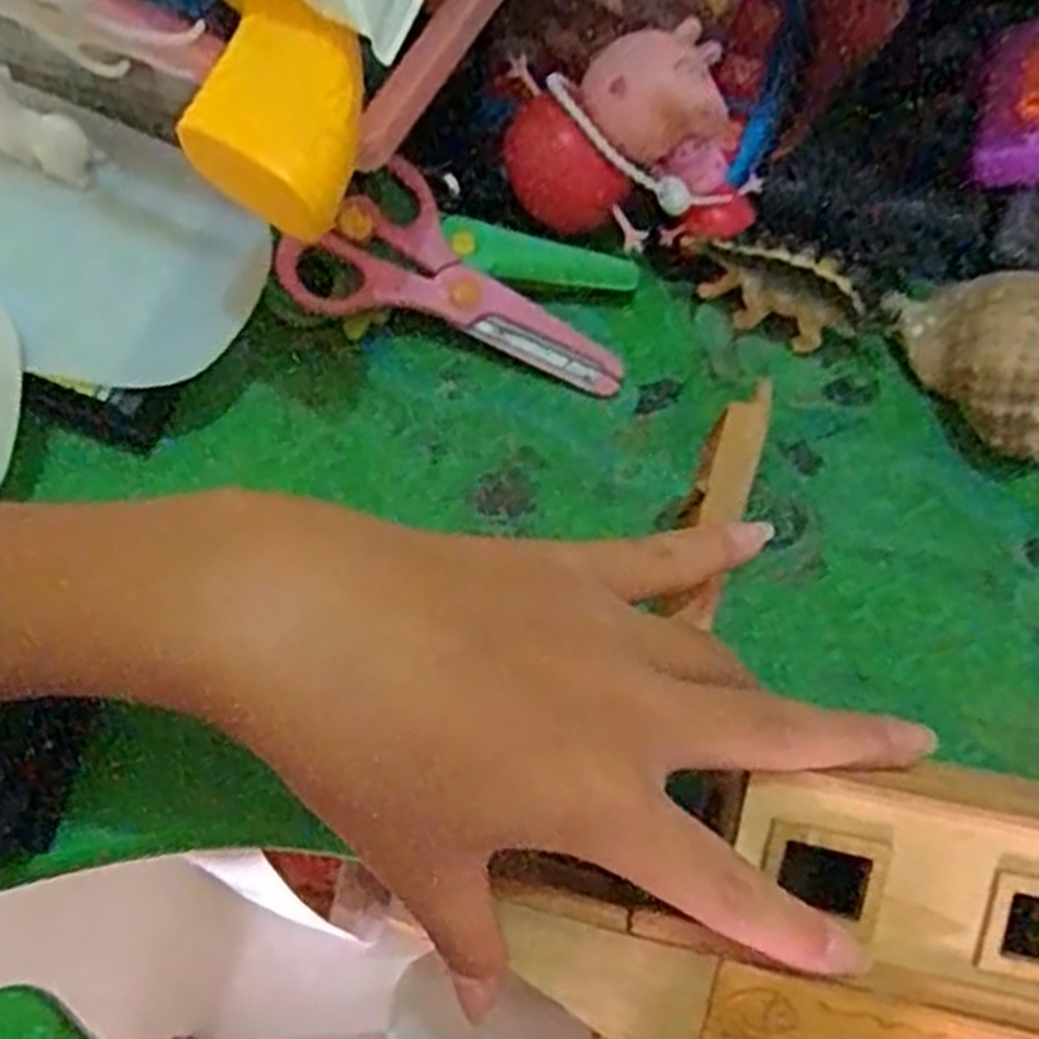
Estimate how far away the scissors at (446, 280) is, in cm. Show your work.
Edge pixels: (387, 169), (618, 391)
Real span parallel to the image plane ≈ 11.1 cm
Span in the image = sqrt((618 - 387)^2 + (391 - 169)^2) = 320 px
Focal length ≈ 1050 px
Distance = focal length * real span / span in the image = 1050 * 11.1 / 320 = 36.4 cm
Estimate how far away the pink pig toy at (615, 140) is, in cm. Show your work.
Edge pixels: (506, 131), (730, 131)
Real span parallel to the image plane ≈ 7.5 cm
Span in the image = 730 - 506 = 224 px
Distance = focal length * real span / span in the image = 1050 * 7.5 / 224 = 35.2 cm
